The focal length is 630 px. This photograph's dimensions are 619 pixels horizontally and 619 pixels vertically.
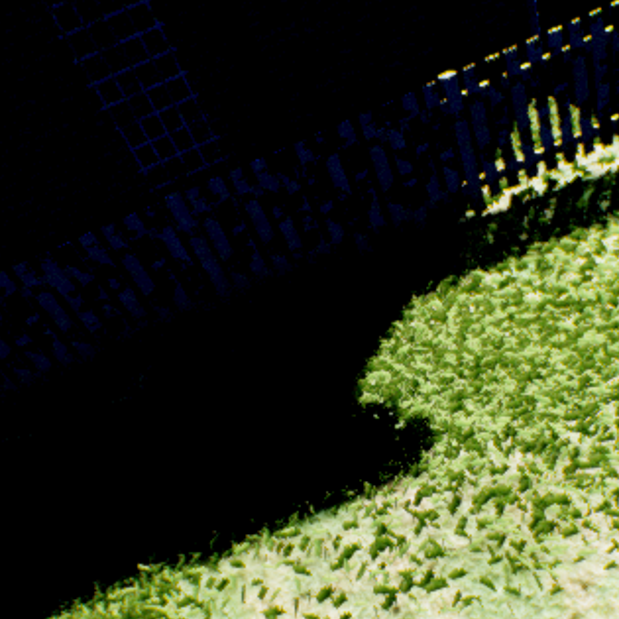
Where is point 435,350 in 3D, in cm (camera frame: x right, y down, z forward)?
(99, 33, 480)

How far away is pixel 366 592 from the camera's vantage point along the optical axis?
3.42 metres

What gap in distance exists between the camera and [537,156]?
6263 mm

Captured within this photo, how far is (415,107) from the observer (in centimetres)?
584

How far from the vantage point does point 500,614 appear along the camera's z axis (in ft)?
9.99

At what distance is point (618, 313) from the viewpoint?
14.6 ft

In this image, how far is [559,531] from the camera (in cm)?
322

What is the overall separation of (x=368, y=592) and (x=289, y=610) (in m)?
0.47

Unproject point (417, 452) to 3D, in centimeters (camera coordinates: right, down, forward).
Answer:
(71, 94, 395)

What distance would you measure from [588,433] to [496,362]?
0.91 m

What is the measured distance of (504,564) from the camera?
3.24 metres

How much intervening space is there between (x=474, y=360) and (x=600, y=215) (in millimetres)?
2242

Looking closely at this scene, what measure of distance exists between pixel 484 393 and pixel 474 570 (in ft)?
4.29

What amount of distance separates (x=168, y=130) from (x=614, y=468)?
697cm

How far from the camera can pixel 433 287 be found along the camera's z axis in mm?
5585

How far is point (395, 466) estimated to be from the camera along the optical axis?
3.98 m

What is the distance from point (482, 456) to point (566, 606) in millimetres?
1062

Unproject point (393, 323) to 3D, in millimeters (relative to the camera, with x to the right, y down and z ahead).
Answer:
(721, 135, 5191)
